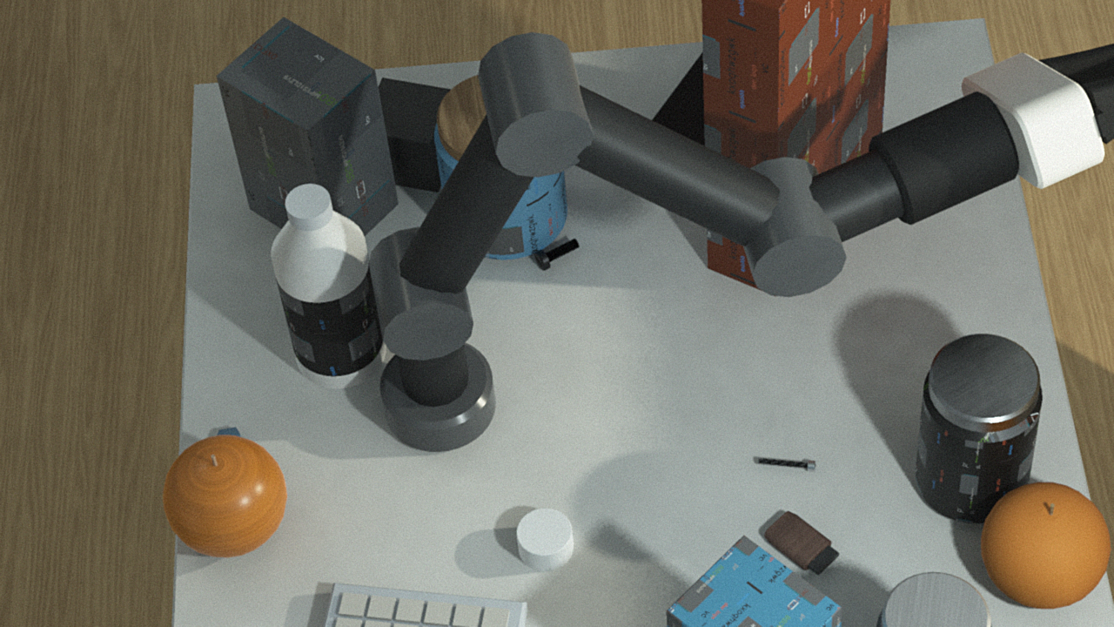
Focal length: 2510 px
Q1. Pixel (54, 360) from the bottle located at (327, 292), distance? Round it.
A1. 3 ft

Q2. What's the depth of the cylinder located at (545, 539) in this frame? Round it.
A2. 5 ft

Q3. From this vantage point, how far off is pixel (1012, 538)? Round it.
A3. 5 ft

